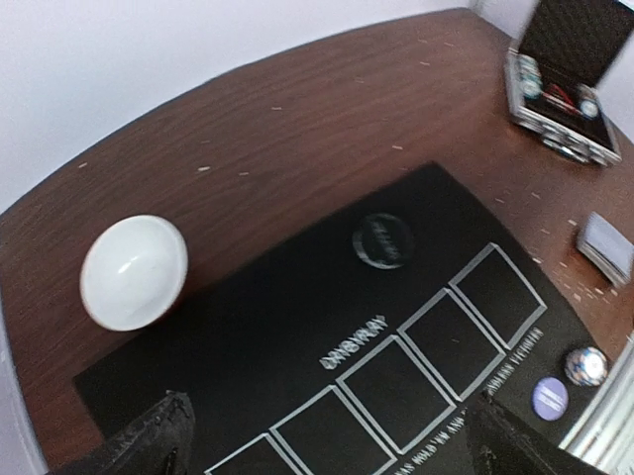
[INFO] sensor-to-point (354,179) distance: 15.5 inches
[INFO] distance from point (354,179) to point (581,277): 12.8 inches
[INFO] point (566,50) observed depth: 17.6 inches
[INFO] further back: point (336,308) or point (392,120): Point (392,120)
